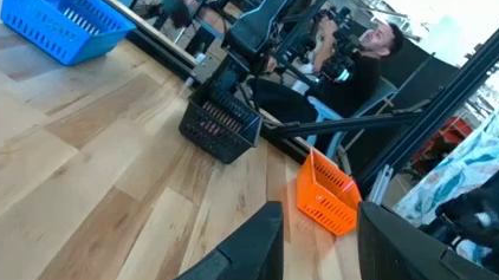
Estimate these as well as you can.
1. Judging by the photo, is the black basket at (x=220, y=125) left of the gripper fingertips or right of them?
left
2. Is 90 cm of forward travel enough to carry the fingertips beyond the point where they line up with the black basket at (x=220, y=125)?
yep
